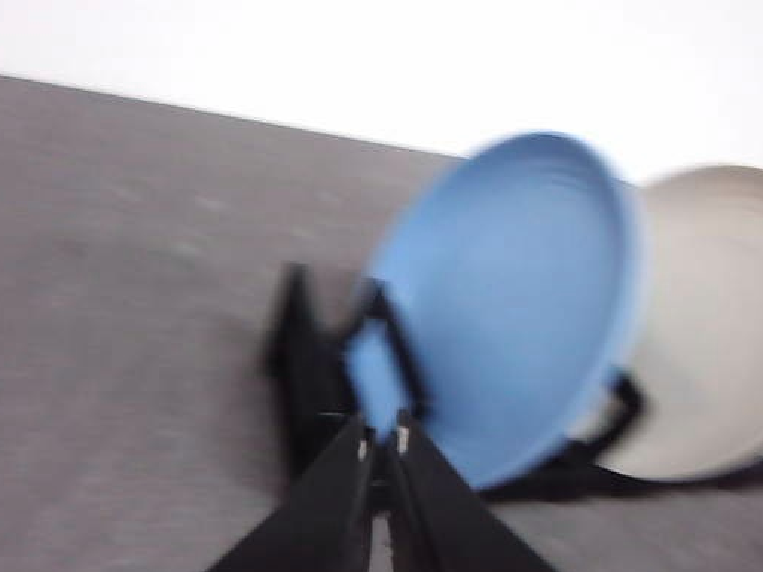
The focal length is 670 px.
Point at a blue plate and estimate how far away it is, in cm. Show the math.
Pixel: (518, 302)
Edge pixels: (426, 382), (629, 189)
Apparent size = √((629 − 426)² + (382 − 189)²) = 280 px
True size ≈ 16.1 cm
Distance = focal length × true size / apparent size = 670 × 16.1 / 280 = 38.5 cm
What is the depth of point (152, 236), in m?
0.507
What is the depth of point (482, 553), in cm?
7.9
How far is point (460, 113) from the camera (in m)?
0.778
